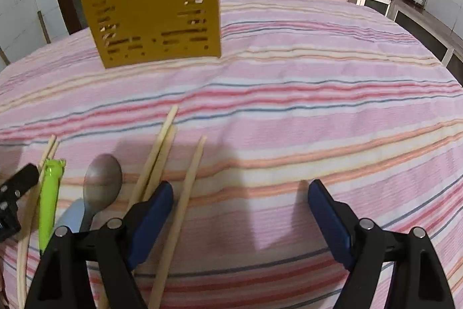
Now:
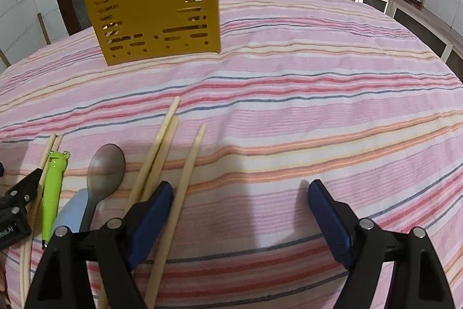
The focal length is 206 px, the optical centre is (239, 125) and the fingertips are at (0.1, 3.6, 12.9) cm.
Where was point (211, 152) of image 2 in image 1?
[211, 165]
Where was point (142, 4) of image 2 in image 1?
[140, 6]
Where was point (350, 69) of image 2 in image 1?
[353, 76]
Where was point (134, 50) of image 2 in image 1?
[132, 53]
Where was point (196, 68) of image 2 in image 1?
[195, 74]
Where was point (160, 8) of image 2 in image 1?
[159, 10]
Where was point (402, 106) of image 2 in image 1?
[405, 115]
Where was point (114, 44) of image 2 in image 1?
[112, 47]
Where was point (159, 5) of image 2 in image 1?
[158, 7]
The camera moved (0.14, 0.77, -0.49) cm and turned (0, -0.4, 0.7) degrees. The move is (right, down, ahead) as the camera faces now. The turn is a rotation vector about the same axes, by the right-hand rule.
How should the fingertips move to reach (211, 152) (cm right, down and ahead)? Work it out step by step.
Match in image 1: (211, 165)
Lens distortion: small
Corrected for the turn = (211, 165) rotated by (0, 0.4, -0.7) degrees = (213, 165)
Disparity in y = 165 − 152 = 13 px
Pixels from centre = 165 − 125 = 40 px
Depth = (focal length × move down − pixels from centre × move ahead) / disparity = (206 × 0.77 − 40 × (-0.49)) / 13 = (158.62 − (-19.6)) / 13 = 178.22 / 13 = 13.7 cm
Right of the camera = (x − centre x) × depth / focal length = (211 − 239) × 13.7 / 206 = -1.9 cm
Down from the camera = (y − centre y) × depth / focal length = (152 − 125) × 13.7 / 206 = 1.8 cm
From the fingertips = (right, down, depth) − fingertips = (-1.9, 1.8, 13.7) − (0.1, 3.6, 12.9) = (-2.0, -1.8, 0.8) cm
Would closing now pinch that exact spot? maybe
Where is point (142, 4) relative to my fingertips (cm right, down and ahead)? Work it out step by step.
Match in image 1: (140, 6)
Lens distortion: too large to triangulate
Depth ≈ 16.8 cm
Right of the camera ≈ -10.1 cm
Down from the camera ≈ -12.5 cm
From the fingertips = (right, down, depth) − fingertips = (-10.1, -12.5, 16.8) − (0.1, 3.6, 12.9) = (-10.2, -16.1, 3.9) cm
Would closing now pinch that exact spot? no
